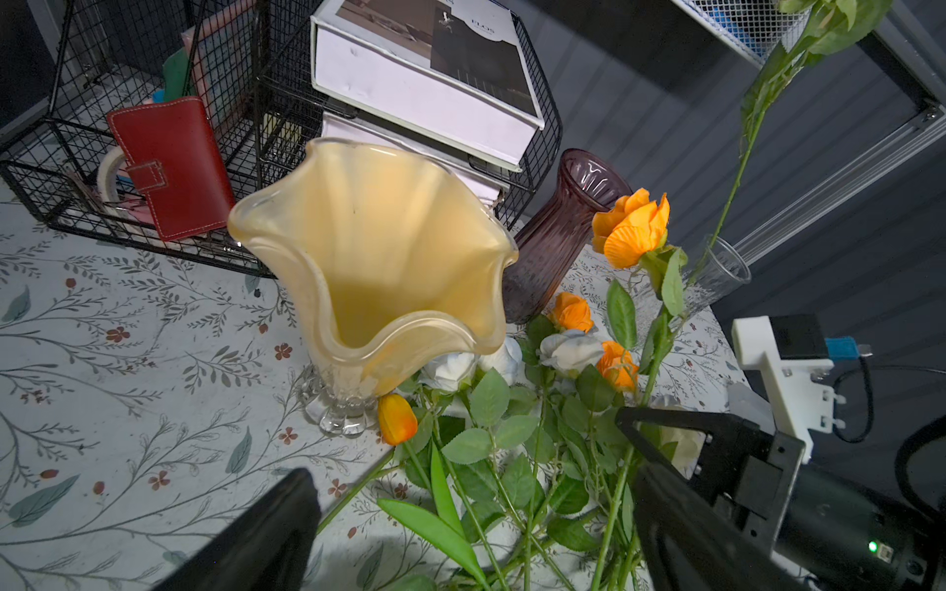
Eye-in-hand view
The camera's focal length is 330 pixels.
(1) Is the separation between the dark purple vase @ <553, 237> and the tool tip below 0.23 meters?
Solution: No
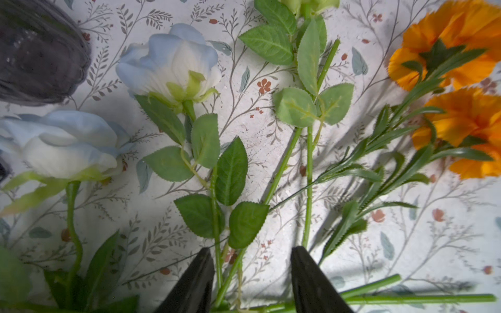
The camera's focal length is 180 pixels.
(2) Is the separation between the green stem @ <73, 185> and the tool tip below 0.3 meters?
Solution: Yes
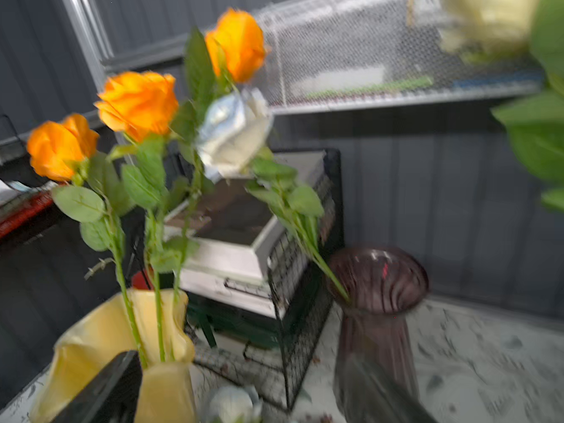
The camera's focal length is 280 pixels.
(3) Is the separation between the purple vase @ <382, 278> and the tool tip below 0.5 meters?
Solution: Yes
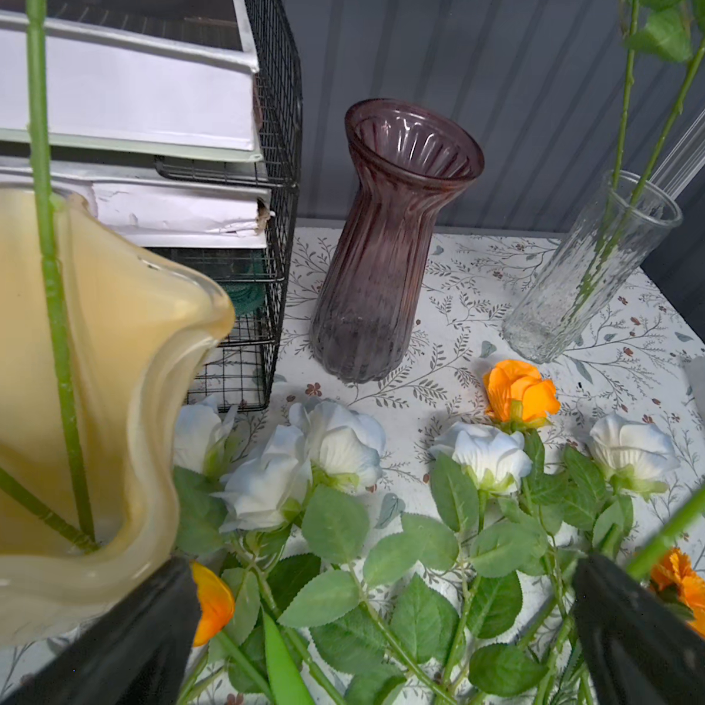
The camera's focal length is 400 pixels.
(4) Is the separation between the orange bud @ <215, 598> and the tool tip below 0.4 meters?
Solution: Yes
